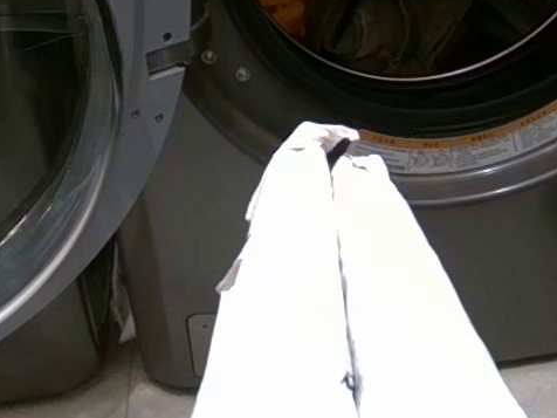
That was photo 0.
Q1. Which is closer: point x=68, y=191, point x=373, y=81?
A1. point x=68, y=191

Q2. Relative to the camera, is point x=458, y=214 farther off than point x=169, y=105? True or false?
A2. True

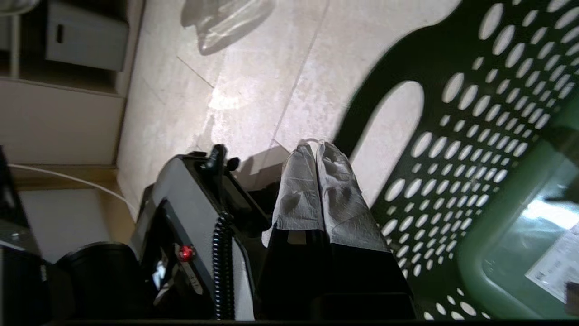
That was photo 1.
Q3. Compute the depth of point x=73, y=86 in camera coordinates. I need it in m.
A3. 1.355

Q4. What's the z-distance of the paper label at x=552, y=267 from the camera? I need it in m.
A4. 0.341

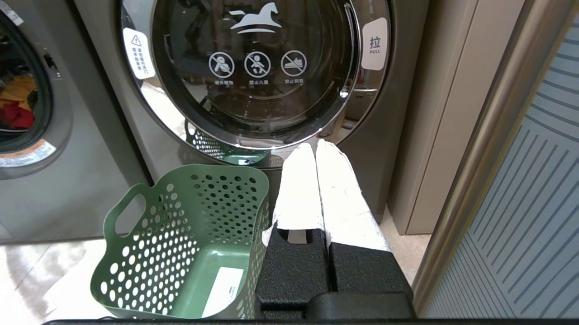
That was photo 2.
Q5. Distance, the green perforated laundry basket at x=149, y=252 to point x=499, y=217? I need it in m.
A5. 0.673

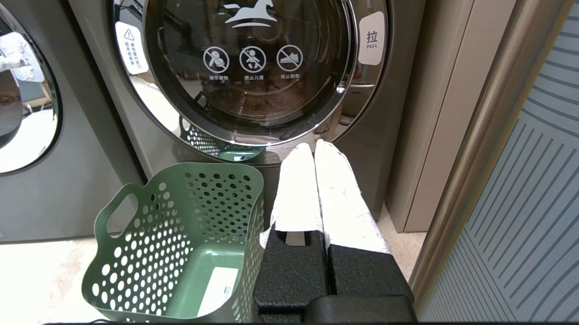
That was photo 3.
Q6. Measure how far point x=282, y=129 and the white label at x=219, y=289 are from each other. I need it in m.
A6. 0.465

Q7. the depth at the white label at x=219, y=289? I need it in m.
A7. 0.809

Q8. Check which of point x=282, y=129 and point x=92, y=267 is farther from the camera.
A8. point x=282, y=129

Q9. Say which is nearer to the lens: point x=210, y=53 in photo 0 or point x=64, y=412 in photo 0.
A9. point x=210, y=53 in photo 0

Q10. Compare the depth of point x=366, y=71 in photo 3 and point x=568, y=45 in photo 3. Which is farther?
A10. point x=366, y=71 in photo 3

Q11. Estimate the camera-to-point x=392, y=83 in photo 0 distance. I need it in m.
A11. 0.818

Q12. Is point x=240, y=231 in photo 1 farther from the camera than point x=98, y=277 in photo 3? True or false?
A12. False

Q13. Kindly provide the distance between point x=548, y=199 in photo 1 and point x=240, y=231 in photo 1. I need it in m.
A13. 0.373

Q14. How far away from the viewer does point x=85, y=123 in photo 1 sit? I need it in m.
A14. 1.477

